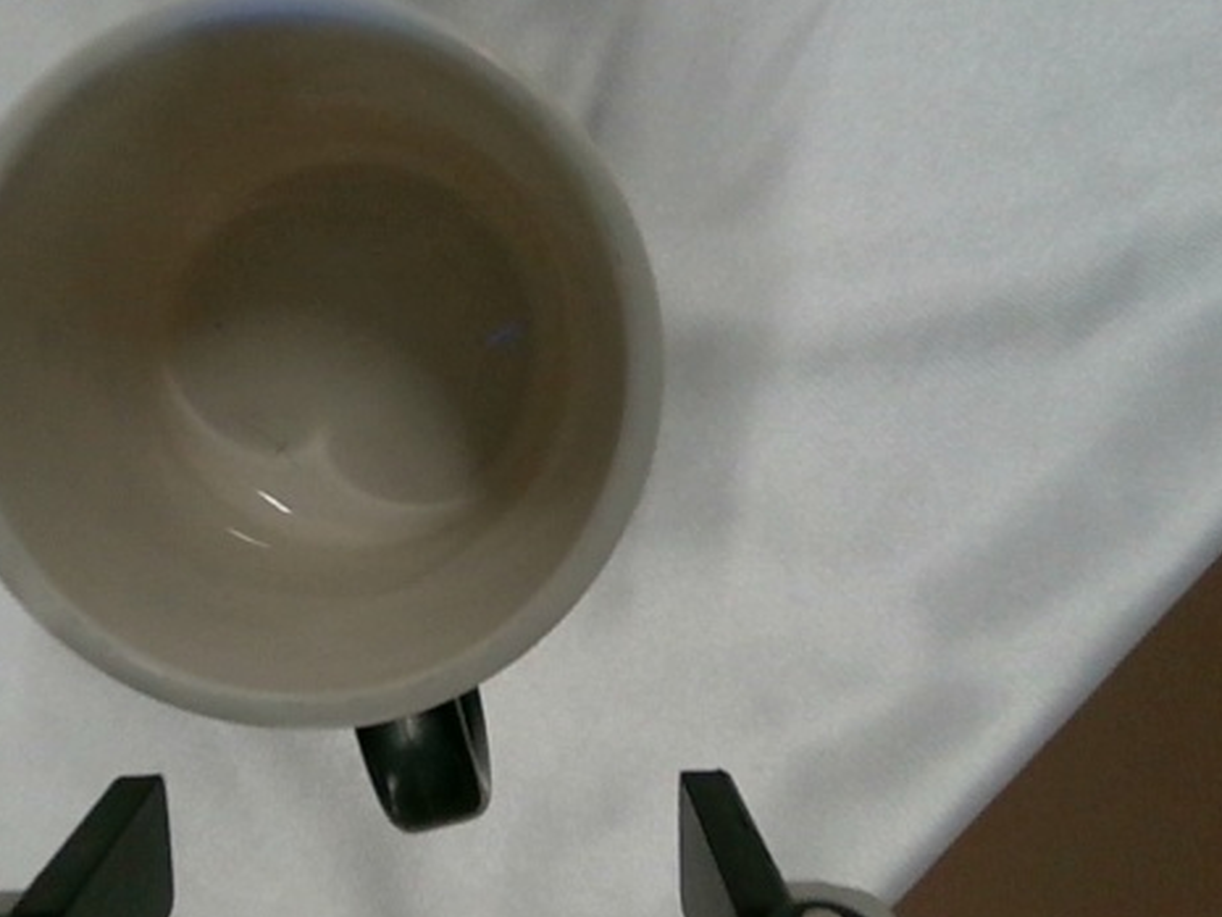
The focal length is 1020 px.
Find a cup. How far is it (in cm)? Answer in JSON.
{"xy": [290, 353], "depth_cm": 21.1}
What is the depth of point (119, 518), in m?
0.164
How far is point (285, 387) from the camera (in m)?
0.212
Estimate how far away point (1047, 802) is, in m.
0.234
